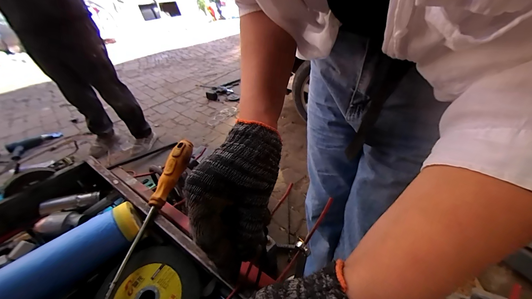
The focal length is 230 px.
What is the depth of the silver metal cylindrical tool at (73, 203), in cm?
36.0
